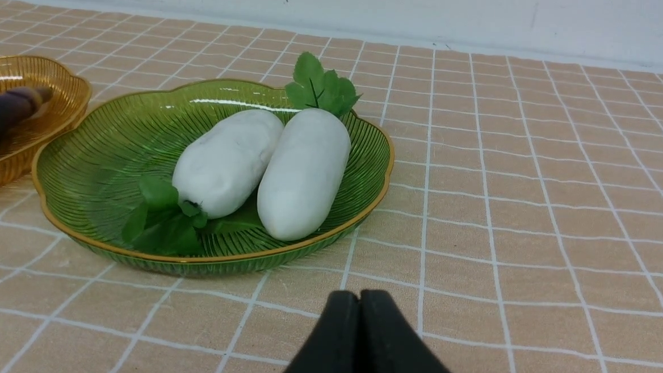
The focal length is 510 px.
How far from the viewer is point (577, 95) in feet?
1.999

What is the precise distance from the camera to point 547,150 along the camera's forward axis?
19.59 inches

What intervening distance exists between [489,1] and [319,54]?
9.41 inches

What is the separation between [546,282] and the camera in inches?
13.52

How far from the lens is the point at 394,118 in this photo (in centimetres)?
53.0

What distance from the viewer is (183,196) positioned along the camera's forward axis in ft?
1.124

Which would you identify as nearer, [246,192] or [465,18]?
[246,192]

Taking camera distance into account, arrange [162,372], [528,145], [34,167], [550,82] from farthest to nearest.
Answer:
[550,82], [528,145], [34,167], [162,372]

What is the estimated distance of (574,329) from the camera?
31.2 cm

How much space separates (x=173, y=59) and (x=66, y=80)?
0.572 ft

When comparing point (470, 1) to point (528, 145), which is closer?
point (528, 145)

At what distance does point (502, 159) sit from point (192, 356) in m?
0.331

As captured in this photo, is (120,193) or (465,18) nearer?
(120,193)

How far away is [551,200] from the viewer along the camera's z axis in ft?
1.397

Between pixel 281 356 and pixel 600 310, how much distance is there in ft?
0.671

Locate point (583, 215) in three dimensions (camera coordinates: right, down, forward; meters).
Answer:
(0.201, 0.023, 0.412)

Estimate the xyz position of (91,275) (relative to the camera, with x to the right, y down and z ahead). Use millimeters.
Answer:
(-143, 53, 308)

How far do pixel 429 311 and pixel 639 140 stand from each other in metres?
0.356

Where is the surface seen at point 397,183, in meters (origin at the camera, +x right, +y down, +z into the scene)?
(0.056, -0.003, 0.433)

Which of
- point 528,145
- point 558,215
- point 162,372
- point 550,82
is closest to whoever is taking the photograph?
point 162,372

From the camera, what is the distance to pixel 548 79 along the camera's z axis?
2.111 feet

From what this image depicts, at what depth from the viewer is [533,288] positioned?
1.110ft

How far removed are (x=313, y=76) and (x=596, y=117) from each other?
33.1 centimetres
